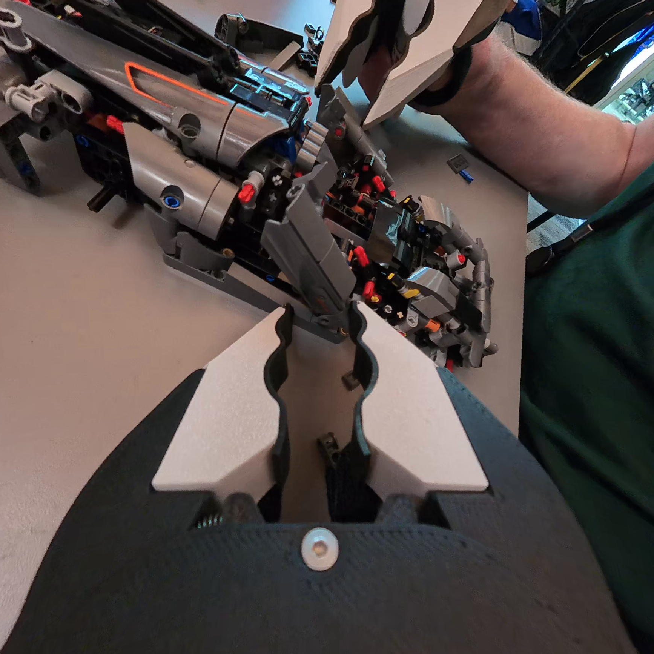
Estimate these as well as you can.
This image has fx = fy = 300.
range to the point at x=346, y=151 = 7.2 inches.
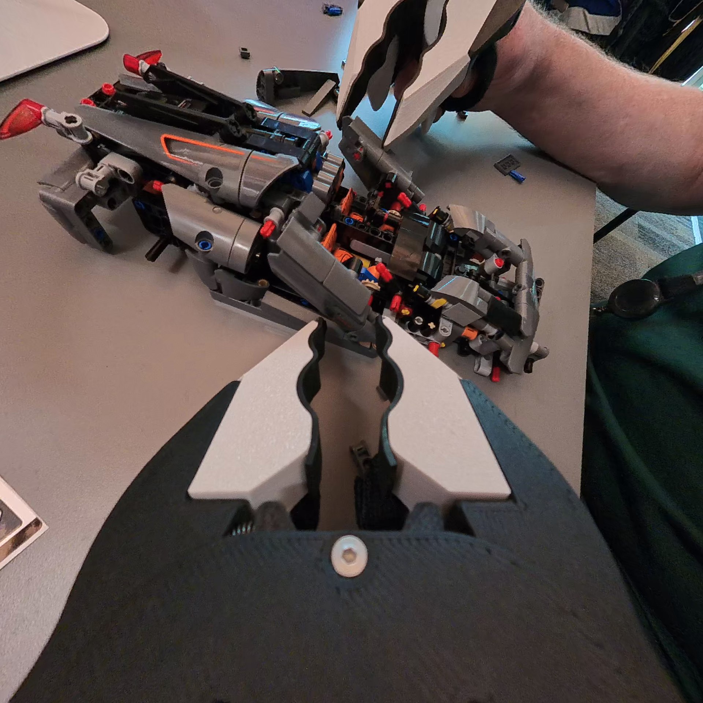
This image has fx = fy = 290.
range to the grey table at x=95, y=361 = 5.6 inches.
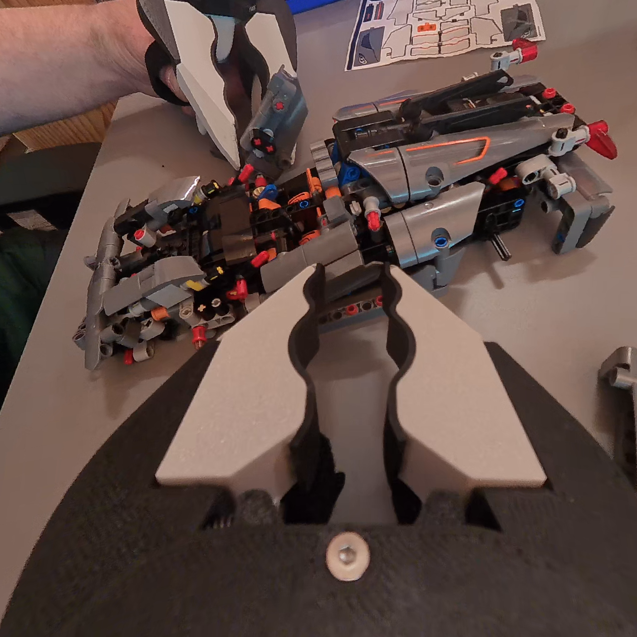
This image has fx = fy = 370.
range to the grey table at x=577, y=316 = 6.3 inches.
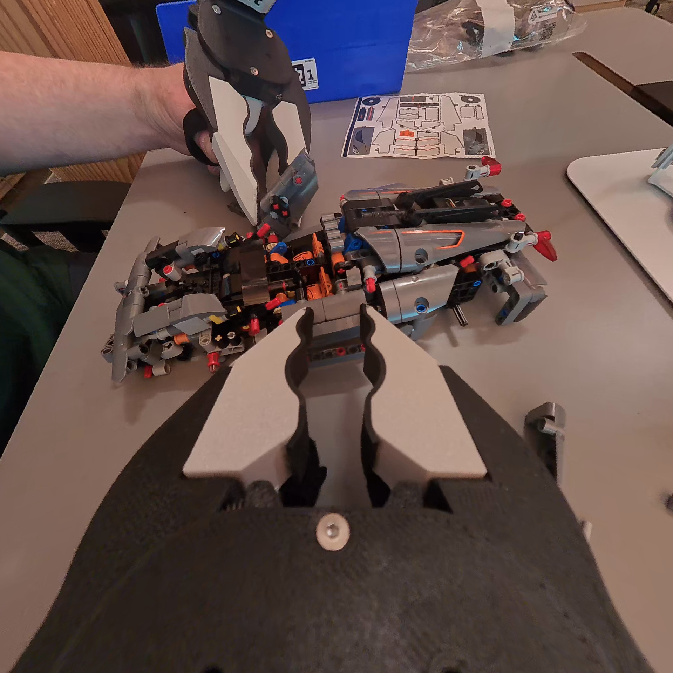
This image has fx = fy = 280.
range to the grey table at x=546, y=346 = 7.2 inches.
